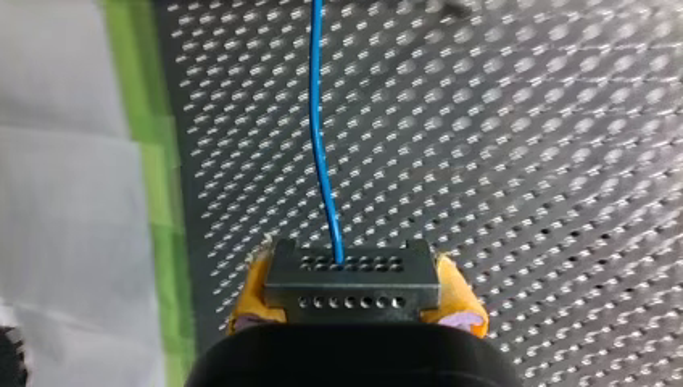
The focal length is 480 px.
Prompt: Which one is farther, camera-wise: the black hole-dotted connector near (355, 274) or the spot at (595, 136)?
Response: the spot at (595, 136)

